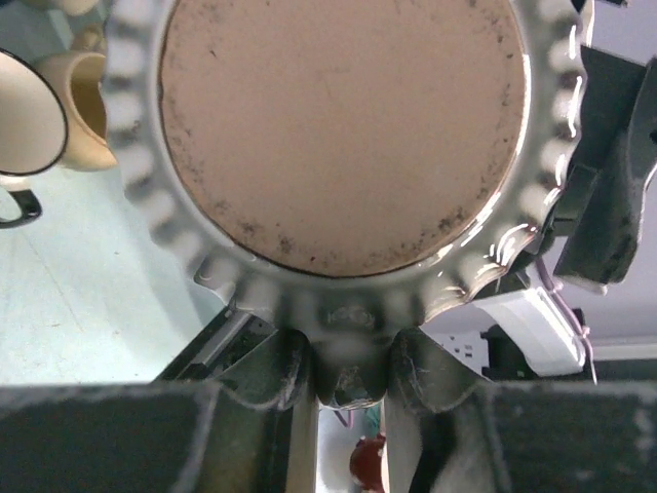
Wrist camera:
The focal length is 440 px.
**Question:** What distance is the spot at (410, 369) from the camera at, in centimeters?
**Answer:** 8.2 centimetres

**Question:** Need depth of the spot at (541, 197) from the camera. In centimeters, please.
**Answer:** 9.3 centimetres

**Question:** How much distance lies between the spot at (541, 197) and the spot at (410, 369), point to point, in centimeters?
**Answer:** 4.7 centimetres

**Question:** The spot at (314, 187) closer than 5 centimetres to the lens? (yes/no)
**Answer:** no

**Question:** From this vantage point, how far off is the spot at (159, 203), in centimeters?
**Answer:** 9.8 centimetres

